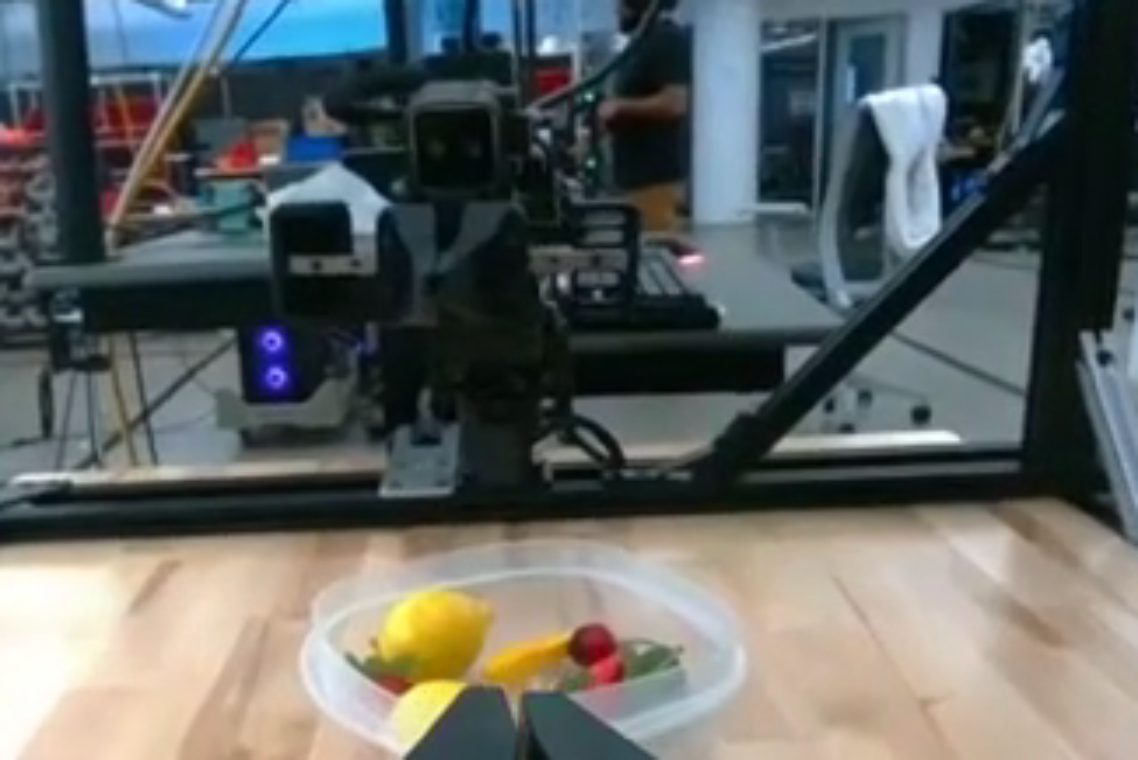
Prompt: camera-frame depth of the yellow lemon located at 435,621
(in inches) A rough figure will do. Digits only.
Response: 18

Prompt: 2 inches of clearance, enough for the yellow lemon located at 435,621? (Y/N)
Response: Y.

